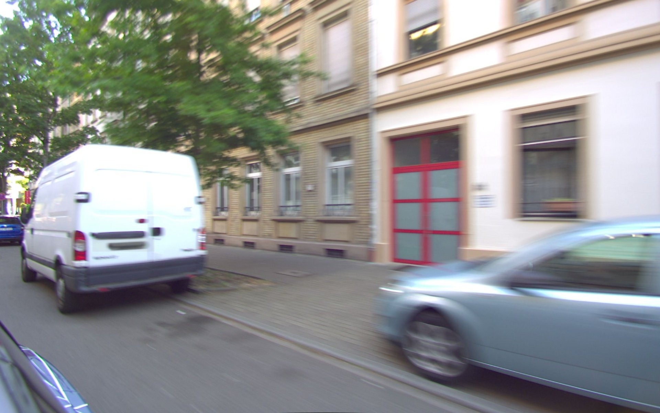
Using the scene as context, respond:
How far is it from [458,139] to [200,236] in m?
8.56

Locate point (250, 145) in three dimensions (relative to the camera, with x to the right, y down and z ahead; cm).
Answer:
(-156, -122, 721)

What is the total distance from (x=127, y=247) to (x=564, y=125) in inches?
328

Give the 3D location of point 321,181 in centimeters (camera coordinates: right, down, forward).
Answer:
(-9, -71, 1047)

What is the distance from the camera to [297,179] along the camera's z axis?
12011mm

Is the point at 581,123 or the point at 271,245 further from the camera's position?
the point at 271,245

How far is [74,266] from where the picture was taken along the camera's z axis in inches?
196

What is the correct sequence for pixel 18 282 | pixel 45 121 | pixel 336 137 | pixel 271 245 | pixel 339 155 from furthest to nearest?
pixel 45 121 → pixel 271 245 → pixel 339 155 → pixel 336 137 → pixel 18 282

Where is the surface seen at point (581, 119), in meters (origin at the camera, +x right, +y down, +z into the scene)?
(4.74, -1.55, 6.35)

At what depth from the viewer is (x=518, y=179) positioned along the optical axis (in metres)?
6.88

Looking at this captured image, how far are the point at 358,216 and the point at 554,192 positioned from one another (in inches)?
180

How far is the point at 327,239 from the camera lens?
10.2 m

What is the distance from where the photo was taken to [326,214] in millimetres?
10465

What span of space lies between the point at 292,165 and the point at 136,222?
7445 mm

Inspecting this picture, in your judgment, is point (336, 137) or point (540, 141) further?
point (336, 137)

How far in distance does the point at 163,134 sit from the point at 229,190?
310 centimetres

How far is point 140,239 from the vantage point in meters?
5.14

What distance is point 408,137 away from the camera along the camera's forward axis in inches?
337

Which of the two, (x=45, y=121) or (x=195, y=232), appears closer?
(x=195, y=232)

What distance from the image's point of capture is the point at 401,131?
8630mm

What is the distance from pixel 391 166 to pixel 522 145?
306 cm

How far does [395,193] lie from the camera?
8926 mm

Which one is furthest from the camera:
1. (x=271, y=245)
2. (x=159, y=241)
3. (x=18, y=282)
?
(x=271, y=245)
